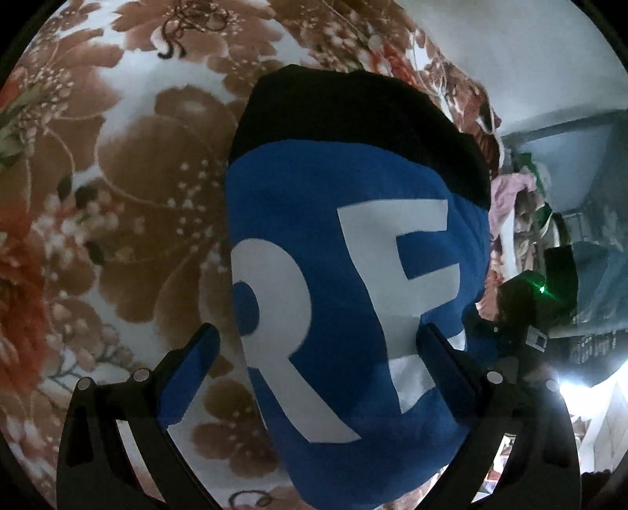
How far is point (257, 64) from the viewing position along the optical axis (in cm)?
17.9

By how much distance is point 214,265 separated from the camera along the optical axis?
0.450 feet

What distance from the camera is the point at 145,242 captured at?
0.111 meters

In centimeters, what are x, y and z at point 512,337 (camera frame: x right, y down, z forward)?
(20.0, 8.1, 17.9)

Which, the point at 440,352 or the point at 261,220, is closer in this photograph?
the point at 440,352

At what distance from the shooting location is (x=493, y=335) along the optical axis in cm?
18.9

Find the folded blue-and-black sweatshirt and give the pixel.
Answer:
(353, 275)

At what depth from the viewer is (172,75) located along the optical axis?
0.407 ft

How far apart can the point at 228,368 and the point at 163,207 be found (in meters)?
0.105

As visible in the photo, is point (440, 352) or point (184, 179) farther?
point (184, 179)

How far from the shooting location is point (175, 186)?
0.127m

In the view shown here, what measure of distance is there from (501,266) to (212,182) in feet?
2.820

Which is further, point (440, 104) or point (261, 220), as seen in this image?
point (440, 104)

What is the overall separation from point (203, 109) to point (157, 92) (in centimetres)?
4.3

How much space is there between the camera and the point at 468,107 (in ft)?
1.752

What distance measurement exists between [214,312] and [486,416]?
14.1 centimetres

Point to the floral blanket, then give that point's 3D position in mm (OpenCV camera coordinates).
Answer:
[130,204], at (-110, -32, 107)

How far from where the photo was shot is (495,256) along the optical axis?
2.131 feet

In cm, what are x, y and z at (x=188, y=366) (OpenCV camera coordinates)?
(-5.0, 4.2, 7.7)
